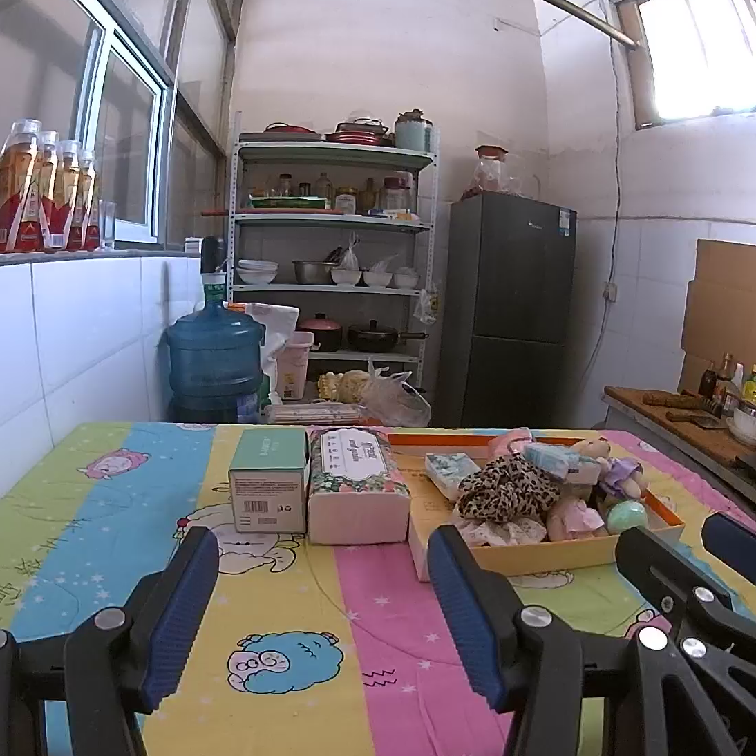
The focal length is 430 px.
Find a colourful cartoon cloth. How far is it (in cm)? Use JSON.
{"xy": [324, 709], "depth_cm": 20.6}
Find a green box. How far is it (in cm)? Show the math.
Location: (270, 457)
Opposite edges: (229, 479), (305, 480)
Size in pixels = sqrt((305 - 229)^2 + (480 - 479)^2) = 76 px
Actual size ≈ 6.4 cm
Distance from the camera = focal length * actual size / size in pixels = 430 * 6.4 / 76 = 36.2 cm
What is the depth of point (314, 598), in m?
0.295
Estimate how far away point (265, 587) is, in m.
0.303
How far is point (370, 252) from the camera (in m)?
2.181
